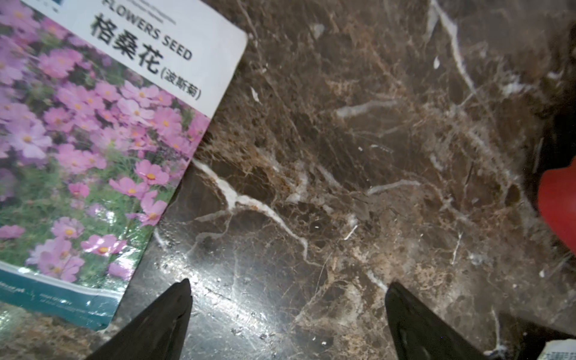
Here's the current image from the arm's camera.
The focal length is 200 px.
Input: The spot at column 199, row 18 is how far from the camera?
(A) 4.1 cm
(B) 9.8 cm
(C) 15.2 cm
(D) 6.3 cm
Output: B
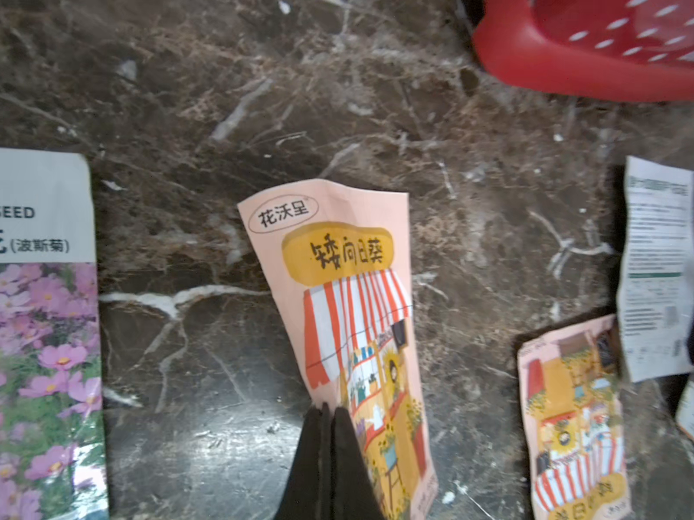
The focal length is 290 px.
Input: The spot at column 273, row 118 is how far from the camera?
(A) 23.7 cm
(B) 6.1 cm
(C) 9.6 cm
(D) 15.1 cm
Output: D
